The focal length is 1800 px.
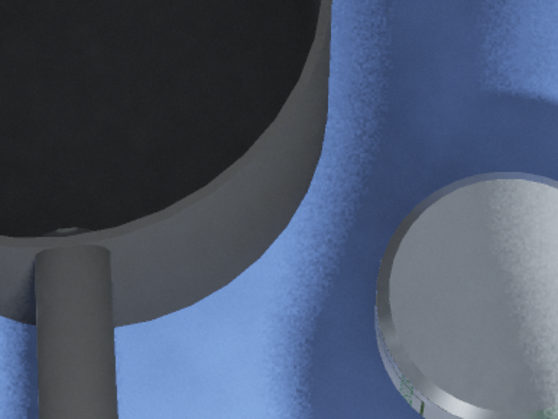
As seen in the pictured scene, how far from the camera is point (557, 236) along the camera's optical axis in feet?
1.88

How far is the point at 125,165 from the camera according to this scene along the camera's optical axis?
61.9cm

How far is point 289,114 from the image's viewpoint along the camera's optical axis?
525 mm

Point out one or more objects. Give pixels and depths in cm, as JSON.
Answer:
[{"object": "pot", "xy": [64, 74], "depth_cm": 63.2}, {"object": "can", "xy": [508, 308], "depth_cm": 56.5}]

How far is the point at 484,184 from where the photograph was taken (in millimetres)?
579

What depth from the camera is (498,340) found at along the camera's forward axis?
22.11 inches

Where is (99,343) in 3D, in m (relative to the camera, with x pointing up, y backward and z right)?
(-0.037, -0.501, -0.050)

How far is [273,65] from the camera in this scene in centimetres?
63.0

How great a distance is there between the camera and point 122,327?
1.982 feet

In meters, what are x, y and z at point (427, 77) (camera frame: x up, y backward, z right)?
(0.046, -0.631, 0.052)

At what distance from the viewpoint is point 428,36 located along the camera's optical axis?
0.64 metres
